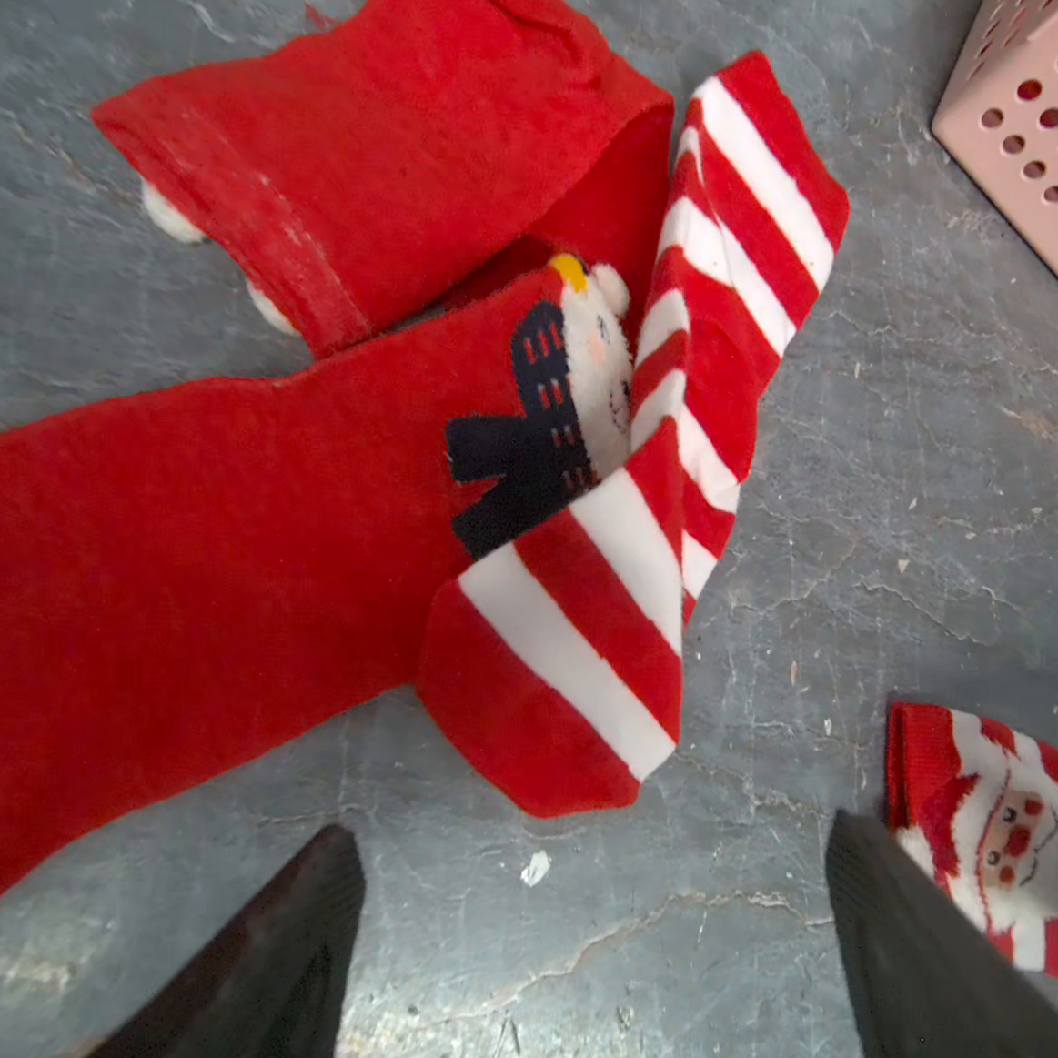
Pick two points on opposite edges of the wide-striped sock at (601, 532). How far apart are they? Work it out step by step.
True span ≈ 23.5 cm
Edges: (514, 800), (758, 54)
Span in the image = √((758 − 514)² + (800 − 54)²) = 785 px
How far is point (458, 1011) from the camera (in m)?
0.148
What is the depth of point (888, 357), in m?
0.246
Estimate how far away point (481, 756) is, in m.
0.152
